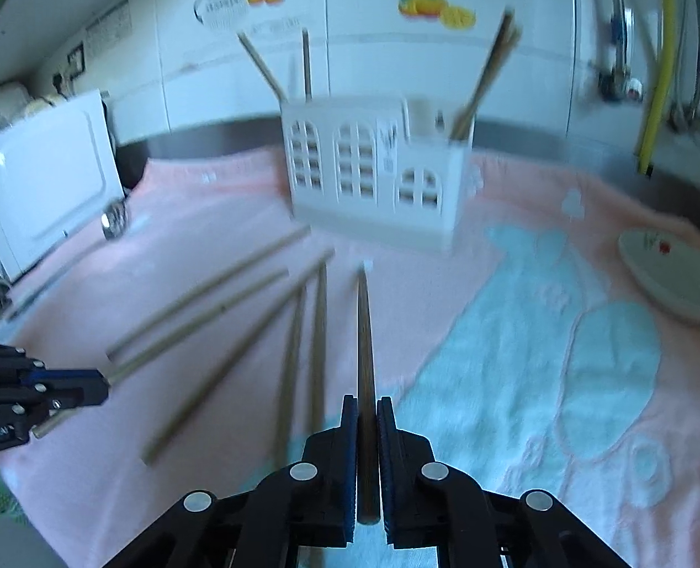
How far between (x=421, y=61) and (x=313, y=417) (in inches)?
17.04

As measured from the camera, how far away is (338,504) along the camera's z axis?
60 mm

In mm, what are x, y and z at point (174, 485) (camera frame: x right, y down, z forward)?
(-96, 104, 141)

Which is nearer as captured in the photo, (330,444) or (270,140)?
(330,444)

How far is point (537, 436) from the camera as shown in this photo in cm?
15.5

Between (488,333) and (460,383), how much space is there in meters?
0.05

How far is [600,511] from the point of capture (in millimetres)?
109

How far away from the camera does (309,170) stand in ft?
1.12

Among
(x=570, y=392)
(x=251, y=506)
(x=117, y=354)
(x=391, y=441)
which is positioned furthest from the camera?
(x=117, y=354)

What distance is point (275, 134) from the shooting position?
0.47 metres

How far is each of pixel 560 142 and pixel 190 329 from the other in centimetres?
45.8

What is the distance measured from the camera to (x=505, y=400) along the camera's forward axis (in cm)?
17.7

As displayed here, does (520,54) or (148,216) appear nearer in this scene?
(520,54)

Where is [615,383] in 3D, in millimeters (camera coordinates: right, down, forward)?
(183, 63, 174)

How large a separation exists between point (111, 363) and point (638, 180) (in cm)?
62.0

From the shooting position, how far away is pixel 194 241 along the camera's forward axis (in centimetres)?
36.9

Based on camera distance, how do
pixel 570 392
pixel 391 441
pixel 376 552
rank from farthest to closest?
pixel 570 392 > pixel 376 552 > pixel 391 441

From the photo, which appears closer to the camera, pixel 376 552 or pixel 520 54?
pixel 376 552

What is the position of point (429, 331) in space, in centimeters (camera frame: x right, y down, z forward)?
(5.5, 3.3, 23.2)

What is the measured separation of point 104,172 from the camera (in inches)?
19.63

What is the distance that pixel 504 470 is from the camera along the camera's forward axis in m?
0.14

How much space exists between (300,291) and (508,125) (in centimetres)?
33.7

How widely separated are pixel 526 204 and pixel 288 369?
36.1 centimetres
